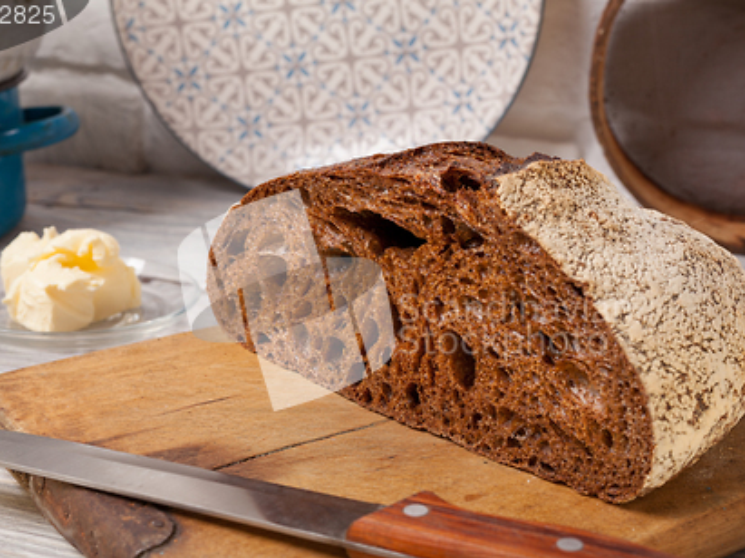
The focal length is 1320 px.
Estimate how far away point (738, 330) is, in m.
0.435
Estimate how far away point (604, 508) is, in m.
0.429
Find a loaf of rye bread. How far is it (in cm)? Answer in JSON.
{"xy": [530, 312], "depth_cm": 43.5}
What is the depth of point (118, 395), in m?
0.497
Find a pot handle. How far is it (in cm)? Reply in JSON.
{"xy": [33, 131], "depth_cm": 66.3}
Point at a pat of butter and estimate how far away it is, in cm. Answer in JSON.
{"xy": [66, 279], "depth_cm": 54.5}
